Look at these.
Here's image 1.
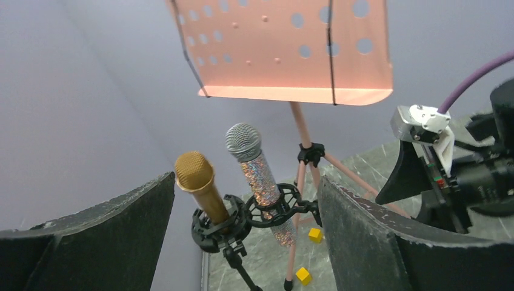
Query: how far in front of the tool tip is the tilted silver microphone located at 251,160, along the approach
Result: 13.5 cm forward.
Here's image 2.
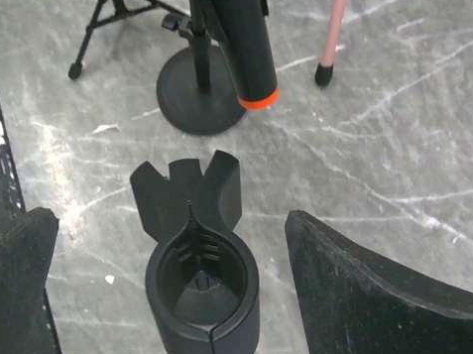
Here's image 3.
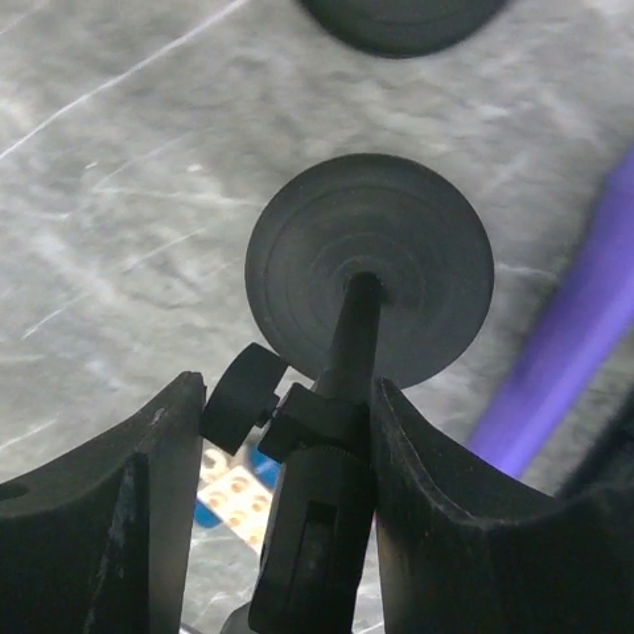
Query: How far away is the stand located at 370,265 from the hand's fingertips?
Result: The stand located at 370,265 is 12.5 cm away.
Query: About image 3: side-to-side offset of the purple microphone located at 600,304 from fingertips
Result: 13.3 cm to the right to line up with the purple microphone located at 600,304.
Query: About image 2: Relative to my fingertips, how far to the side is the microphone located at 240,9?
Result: 3.9 cm to the right to line up with the microphone located at 240,9.
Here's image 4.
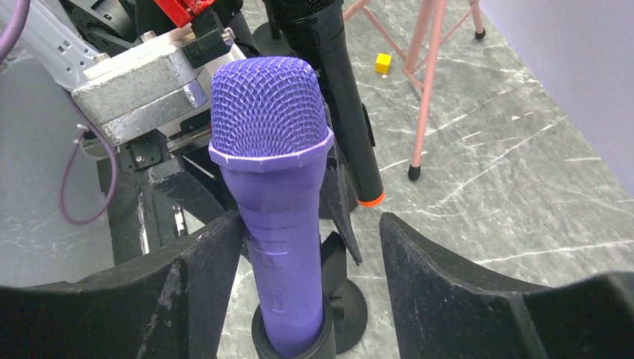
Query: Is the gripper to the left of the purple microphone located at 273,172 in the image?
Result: no
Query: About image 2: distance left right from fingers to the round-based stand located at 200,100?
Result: That's 2.4 cm to the right.
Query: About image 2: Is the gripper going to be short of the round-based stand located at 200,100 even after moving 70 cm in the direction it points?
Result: no
